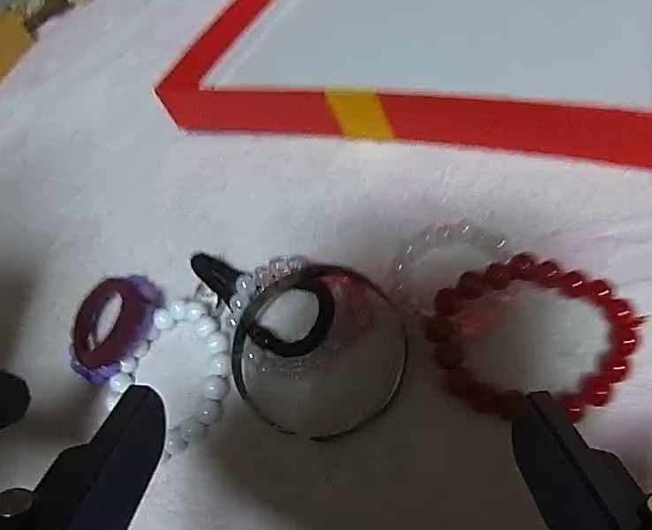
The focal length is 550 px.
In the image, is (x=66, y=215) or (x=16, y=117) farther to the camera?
(x=16, y=117)

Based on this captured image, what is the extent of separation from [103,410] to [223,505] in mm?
75

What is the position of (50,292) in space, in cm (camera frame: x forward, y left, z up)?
(26.7, 14.9, -1.6)

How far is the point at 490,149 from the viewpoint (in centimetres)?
21.3

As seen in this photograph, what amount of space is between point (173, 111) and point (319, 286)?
145mm

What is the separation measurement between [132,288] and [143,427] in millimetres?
142

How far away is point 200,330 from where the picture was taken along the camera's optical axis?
211 mm

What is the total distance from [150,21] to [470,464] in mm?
449

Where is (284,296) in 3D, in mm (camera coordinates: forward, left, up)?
(210, 16, -12)

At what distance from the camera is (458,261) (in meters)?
0.19

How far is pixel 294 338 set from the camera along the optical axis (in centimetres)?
19.7

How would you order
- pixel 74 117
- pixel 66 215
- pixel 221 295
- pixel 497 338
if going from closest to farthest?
pixel 497 338, pixel 221 295, pixel 66 215, pixel 74 117

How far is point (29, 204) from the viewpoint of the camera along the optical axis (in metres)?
0.33

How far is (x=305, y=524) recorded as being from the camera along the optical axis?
15.9 cm

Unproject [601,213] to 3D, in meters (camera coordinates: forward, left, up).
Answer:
(0.180, -0.100, 0.018)

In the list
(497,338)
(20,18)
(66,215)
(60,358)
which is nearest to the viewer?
(497,338)

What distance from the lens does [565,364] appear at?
15.5 cm

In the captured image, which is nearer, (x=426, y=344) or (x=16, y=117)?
(x=426, y=344)

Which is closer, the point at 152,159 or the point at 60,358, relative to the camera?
the point at 60,358

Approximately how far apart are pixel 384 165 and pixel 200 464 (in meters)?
0.14

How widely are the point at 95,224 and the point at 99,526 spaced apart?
0.761 ft

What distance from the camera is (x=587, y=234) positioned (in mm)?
177

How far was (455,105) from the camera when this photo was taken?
19.9 centimetres
